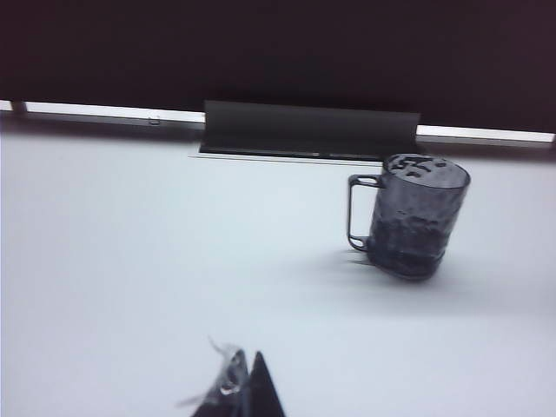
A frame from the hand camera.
Need to know the nearer one: pixel (192, 82) or the cup located at (415, 215).
Answer:
the cup located at (415, 215)
Need depth of pixel (503, 170) from the camera.
Answer:
64 cm
Estimate the camera's range to pixel (474, 127).
Answer:
72 cm
how about pixel (466, 61), is it farther than 50 cm from the camera
(yes/no)
Answer:
yes
Quick one: depth of pixel (263, 40)?
Answer:
62 cm
